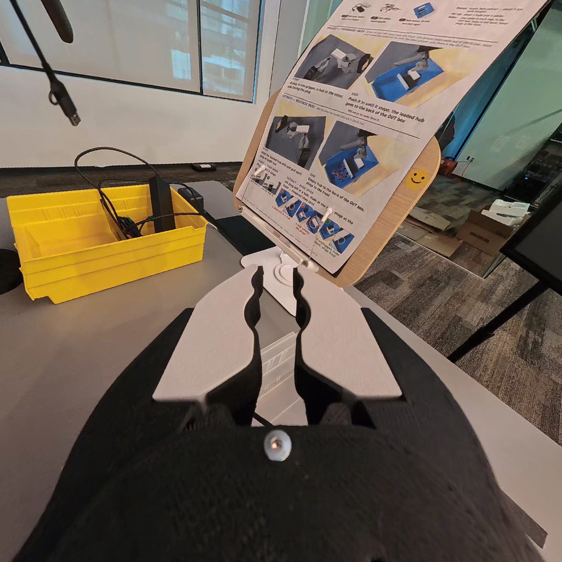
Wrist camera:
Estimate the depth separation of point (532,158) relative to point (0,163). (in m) Approx. 2.79 m
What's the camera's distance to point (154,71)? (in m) Approx. 2.30 m
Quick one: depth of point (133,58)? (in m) Approx. 2.16 m
